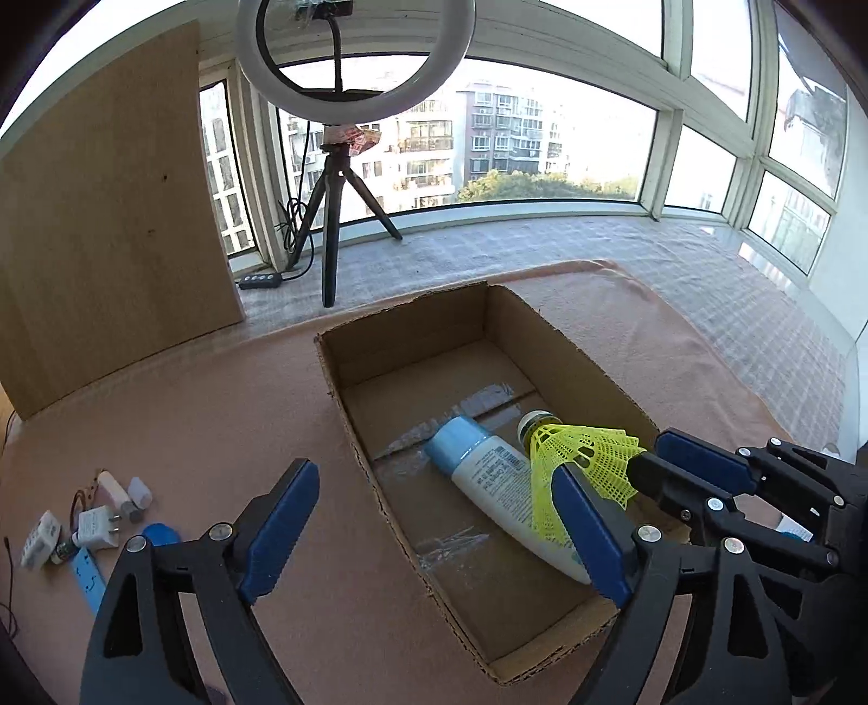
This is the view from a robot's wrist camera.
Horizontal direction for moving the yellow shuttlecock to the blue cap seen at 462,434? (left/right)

Left.

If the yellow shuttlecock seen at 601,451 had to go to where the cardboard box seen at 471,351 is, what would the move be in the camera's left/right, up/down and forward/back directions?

4.9 centimeters to the left, then 5.9 centimeters up, then 16.5 centimeters forward.

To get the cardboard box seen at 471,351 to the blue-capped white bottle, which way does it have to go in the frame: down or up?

Down.

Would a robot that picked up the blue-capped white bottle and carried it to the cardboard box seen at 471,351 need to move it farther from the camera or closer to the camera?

Farther.

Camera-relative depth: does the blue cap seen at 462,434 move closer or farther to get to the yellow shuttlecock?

Closer.

